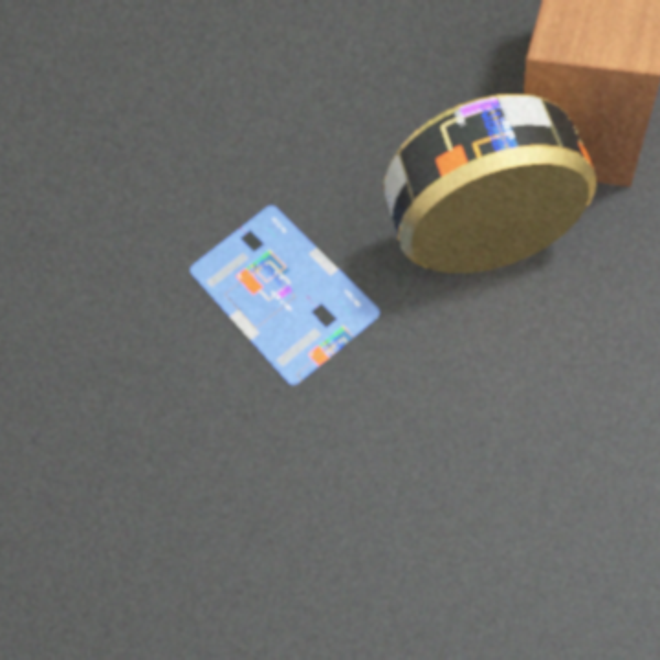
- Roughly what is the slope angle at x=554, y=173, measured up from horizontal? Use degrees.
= 89
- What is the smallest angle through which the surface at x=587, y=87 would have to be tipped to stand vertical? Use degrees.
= 0
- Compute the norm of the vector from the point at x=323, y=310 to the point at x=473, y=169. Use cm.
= 11
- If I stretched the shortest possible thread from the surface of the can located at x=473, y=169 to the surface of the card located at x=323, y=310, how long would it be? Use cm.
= 3
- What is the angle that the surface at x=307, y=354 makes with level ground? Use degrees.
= 0
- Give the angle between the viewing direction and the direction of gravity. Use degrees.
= 27
